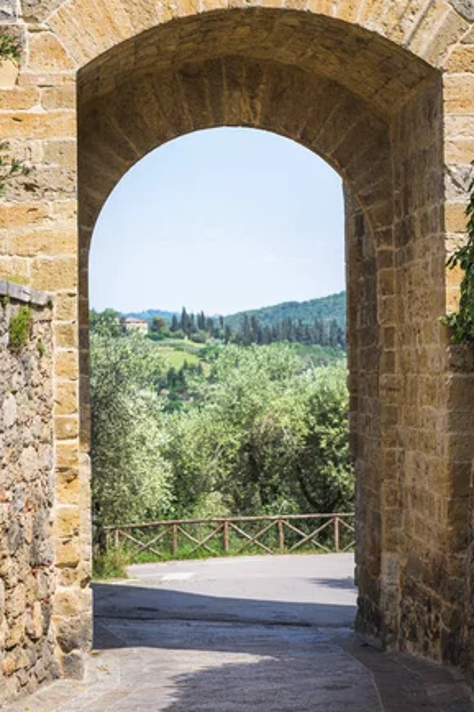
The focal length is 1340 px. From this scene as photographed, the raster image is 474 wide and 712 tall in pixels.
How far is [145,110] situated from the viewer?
10.4 meters

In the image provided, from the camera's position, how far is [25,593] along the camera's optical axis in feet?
24.6

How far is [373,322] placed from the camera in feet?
35.9

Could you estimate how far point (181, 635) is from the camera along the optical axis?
37.5 feet

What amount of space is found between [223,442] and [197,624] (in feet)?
73.2

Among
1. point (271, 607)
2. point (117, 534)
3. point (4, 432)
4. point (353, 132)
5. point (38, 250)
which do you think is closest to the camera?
point (4, 432)

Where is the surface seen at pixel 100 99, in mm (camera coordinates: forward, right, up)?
(10195, -1034, 1950)

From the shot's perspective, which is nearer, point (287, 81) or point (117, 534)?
point (287, 81)

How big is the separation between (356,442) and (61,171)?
4.30m

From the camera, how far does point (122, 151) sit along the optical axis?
33.9 feet

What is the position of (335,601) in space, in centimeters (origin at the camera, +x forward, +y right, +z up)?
(1620, 119, -298)

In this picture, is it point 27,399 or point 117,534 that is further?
point 117,534

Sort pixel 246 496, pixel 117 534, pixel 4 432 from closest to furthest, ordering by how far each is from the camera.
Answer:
pixel 4 432 → pixel 117 534 → pixel 246 496

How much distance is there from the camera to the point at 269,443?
34729mm

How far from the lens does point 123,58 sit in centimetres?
910

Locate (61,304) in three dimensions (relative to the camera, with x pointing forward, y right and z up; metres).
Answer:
(8.32, -1.09, 0.32)

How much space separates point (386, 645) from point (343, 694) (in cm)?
248

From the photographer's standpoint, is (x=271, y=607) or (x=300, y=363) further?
(x=300, y=363)

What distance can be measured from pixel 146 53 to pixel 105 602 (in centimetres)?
784

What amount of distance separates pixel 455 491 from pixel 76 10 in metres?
3.77

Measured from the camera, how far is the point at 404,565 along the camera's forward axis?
9.70 meters

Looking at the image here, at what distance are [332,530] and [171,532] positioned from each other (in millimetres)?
3828

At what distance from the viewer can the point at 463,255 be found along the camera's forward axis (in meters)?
7.90
